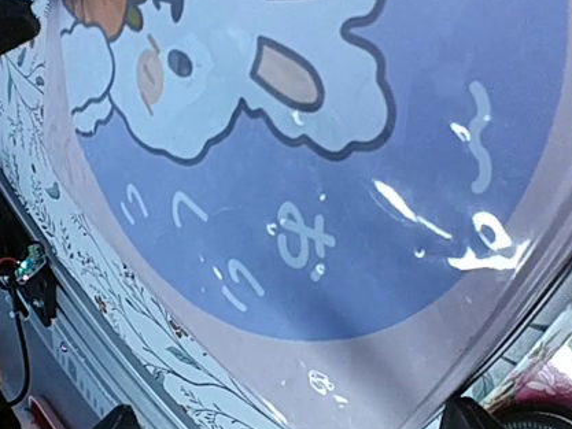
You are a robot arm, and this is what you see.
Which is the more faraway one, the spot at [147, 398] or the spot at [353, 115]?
The spot at [147, 398]
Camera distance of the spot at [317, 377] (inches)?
4.2 inches
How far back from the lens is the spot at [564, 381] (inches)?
5.1 inches
